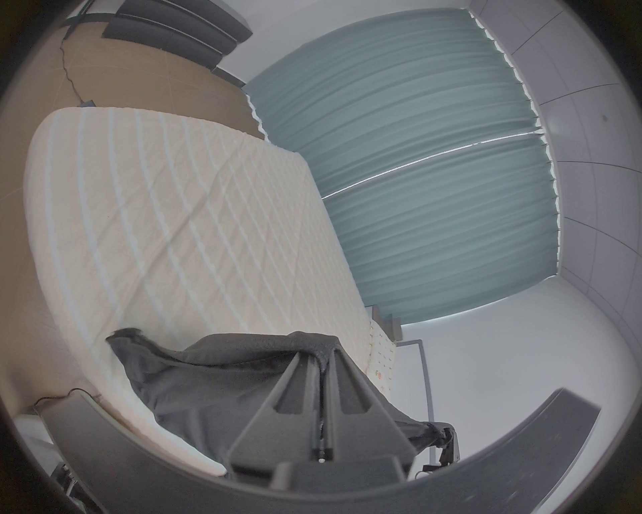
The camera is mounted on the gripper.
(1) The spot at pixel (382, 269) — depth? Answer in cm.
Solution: 176 cm
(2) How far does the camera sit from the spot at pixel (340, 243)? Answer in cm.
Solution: 178 cm
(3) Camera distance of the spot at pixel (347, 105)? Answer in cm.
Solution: 127 cm
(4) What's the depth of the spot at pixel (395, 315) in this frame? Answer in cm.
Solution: 194 cm
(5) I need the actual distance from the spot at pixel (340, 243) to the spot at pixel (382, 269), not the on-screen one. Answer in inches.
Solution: 20 in
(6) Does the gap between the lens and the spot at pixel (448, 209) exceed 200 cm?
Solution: No
